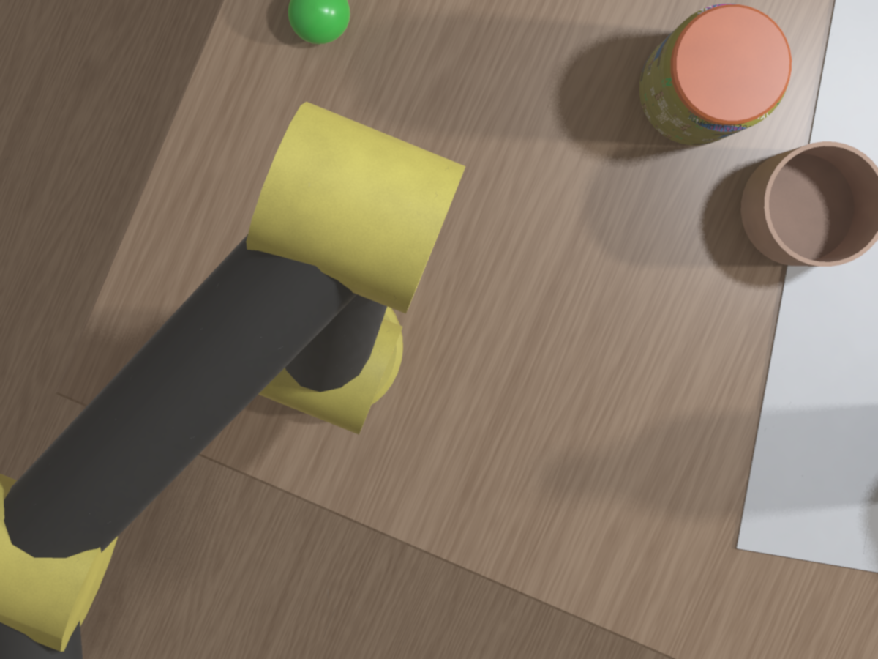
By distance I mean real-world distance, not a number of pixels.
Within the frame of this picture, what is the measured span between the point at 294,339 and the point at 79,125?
1205 millimetres

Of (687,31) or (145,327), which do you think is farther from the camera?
(145,327)

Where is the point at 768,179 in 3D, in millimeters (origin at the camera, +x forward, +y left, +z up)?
(1072, -218, 99)

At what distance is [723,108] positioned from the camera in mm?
1004

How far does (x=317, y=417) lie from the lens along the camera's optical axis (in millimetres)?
1011

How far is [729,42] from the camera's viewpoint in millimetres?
1002

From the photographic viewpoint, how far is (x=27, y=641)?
2.700 feet

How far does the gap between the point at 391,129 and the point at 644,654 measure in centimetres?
96.3

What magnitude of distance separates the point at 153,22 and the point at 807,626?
108.8 centimetres

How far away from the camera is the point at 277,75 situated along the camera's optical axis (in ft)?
3.770

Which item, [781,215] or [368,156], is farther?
[781,215]

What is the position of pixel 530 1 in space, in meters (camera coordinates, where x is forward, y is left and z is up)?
(1.148, -0.065, 0.232)

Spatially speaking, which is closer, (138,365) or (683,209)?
(138,365)

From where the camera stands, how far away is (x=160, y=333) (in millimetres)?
772

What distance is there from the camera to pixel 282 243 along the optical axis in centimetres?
72.4

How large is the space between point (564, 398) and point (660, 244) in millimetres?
130

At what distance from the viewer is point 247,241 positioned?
0.731m

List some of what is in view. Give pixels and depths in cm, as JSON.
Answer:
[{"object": "jar", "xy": [715, 75], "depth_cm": 100.3}]
